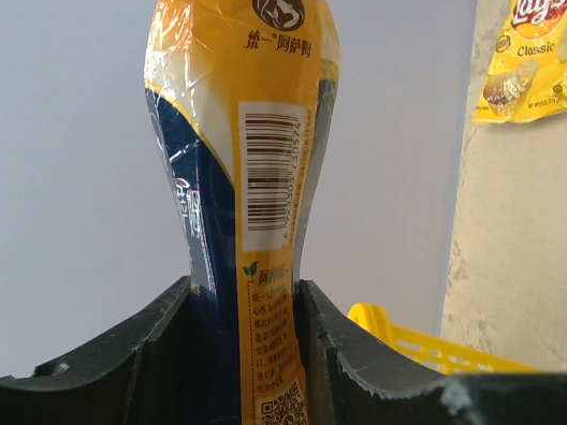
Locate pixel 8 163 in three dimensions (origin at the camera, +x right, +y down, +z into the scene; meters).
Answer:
(-0.401, -0.071, 0.594)

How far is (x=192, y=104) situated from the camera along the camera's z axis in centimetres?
9.9

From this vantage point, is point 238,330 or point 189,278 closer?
point 238,330

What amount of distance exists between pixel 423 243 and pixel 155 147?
1.530ft

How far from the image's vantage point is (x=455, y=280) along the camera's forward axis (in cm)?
66.9

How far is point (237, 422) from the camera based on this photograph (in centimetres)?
10.3

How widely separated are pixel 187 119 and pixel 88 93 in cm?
60.9

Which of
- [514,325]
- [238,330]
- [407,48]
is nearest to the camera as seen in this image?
[238,330]

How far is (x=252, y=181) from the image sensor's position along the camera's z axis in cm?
10.0

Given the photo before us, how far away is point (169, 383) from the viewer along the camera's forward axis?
0.069 m

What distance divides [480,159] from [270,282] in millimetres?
653

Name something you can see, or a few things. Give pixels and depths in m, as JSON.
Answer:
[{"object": "bottle", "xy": [244, 163], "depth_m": 0.100}]

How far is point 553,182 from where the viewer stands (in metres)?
0.503

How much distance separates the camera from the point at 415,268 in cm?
70.7

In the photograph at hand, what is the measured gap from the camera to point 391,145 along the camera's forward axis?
729 millimetres

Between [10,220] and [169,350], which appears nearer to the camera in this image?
[169,350]

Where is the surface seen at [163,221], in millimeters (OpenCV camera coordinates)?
(-183, 14, 635)

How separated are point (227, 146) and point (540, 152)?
1.819 ft
